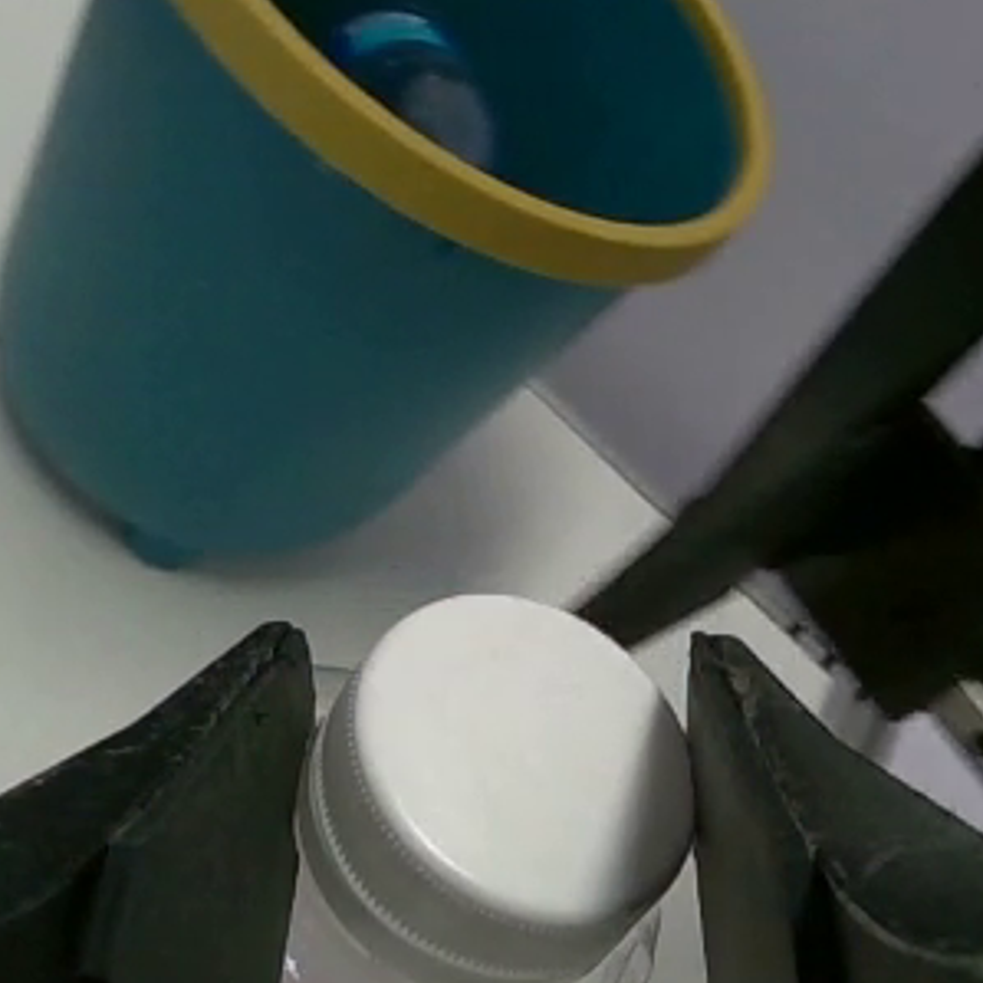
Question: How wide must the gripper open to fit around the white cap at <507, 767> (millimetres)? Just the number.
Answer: 40

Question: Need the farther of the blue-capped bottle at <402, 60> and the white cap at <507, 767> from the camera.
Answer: blue-capped bottle

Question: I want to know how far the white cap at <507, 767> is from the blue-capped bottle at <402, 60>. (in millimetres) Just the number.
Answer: 413

